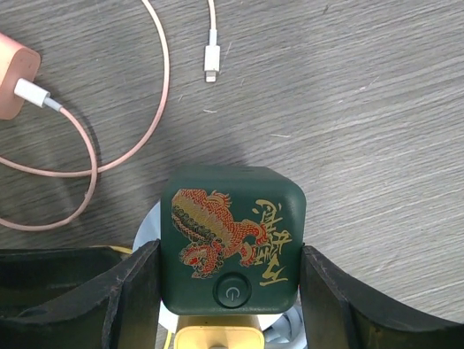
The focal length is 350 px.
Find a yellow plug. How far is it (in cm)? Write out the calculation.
Pixel: (200, 334)
Edge pixels: (174, 346), (263, 345)
Size in pixels = sqrt((263 - 174)^2 + (346 - 345)^2) = 89 px
Actual size ≈ 4.1 cm
Distance = focal length * actual size / size in pixels = 350 * 4.1 / 89 = 16.1 cm
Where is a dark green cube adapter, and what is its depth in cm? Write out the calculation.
Pixel: (233, 221)
Edge pixels: (162, 240), (301, 240)
Size in pixels = 301 - 162 = 139 px
Actual size ≈ 5.4 cm
Distance = focal length * actual size / size in pixels = 350 * 5.4 / 139 = 13.6 cm
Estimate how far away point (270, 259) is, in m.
0.135
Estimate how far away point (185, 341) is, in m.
0.157
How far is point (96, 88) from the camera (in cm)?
20.9
